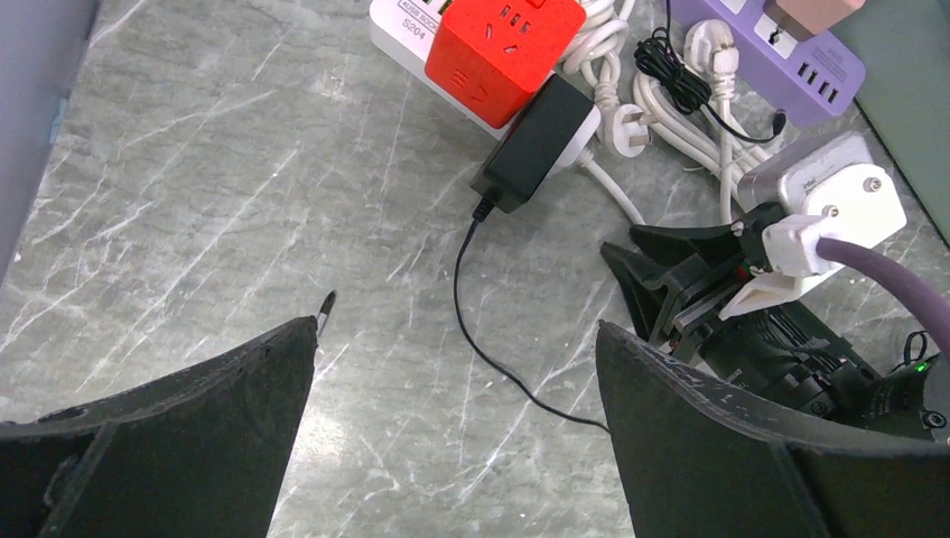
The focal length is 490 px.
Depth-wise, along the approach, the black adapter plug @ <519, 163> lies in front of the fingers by 13.2 centimetres.
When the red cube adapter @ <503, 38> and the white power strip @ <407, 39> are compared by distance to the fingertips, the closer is the red cube adapter.
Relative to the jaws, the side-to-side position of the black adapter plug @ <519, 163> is 2.9 centimetres right.
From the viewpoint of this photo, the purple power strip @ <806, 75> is 34.7 centimetres away.
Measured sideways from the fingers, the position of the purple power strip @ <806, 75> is 24.5 centimetres right.
